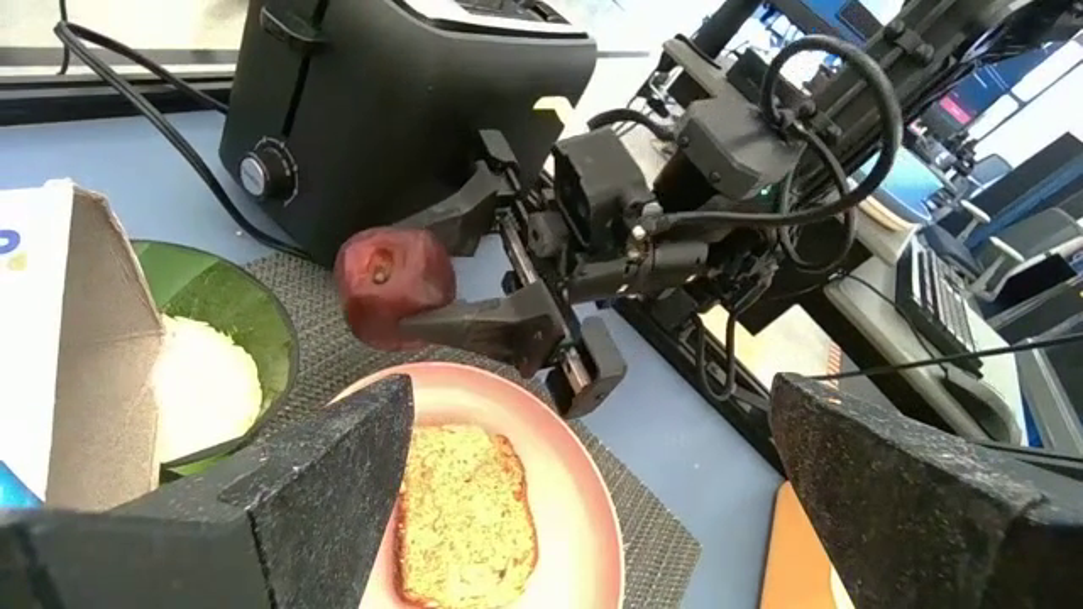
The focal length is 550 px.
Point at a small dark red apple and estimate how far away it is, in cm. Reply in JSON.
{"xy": [393, 263], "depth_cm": 26.9}
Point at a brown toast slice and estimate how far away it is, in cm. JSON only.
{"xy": [467, 535], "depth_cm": 29.7}
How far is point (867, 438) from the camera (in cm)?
7.8
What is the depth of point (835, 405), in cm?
8.8
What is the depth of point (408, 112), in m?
0.292
